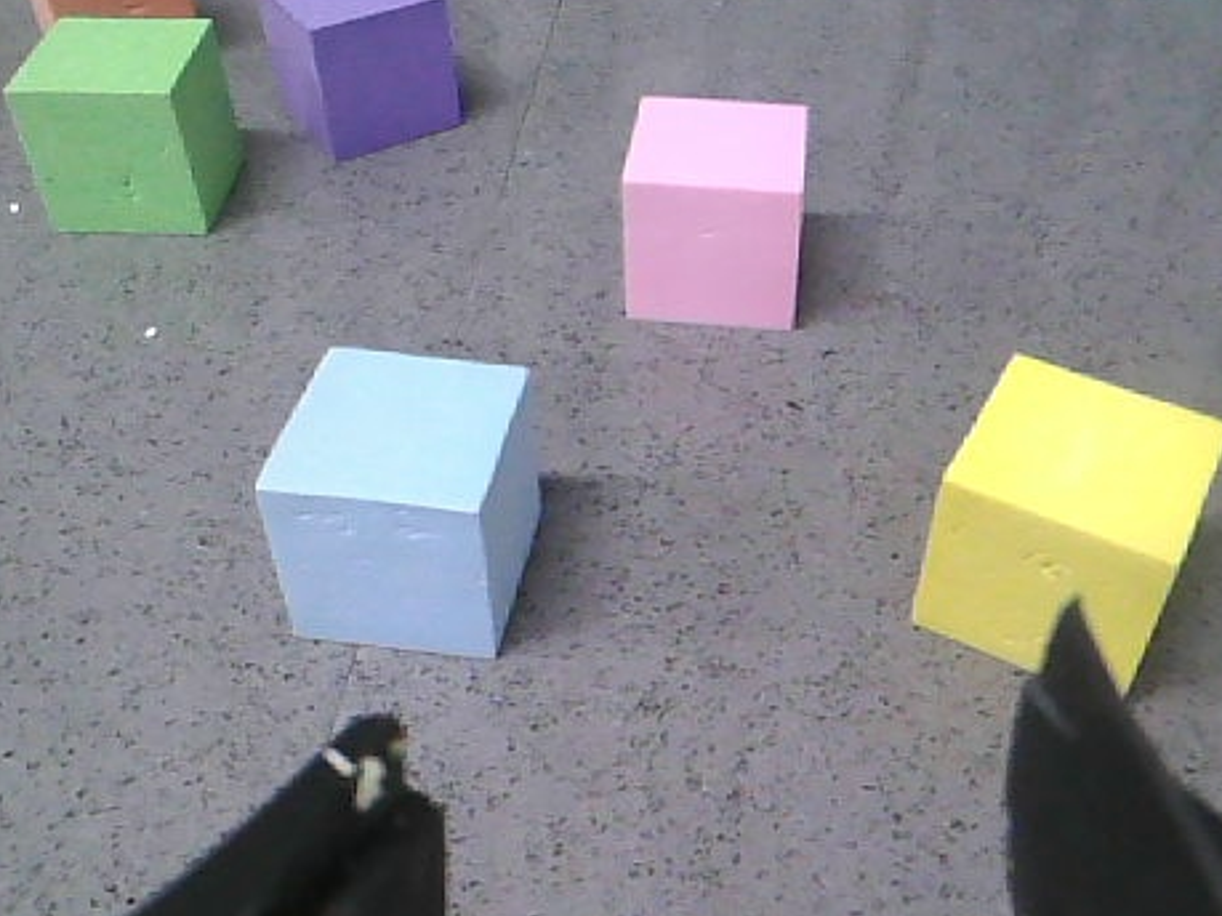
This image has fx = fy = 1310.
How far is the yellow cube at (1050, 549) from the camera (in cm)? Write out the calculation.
Actual span ≈ 8.1 cm
Edge pixels: (1009, 659), (1112, 388)
Span in pixels = √((1112 - 1009)² + (659 - 388)²) = 290 px
Distance = focal length × actual span / span in pixels = 1310 × 8.1 / 290 = 36.6 cm
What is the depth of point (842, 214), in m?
0.540
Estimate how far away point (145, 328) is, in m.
0.475
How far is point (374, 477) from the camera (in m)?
0.338
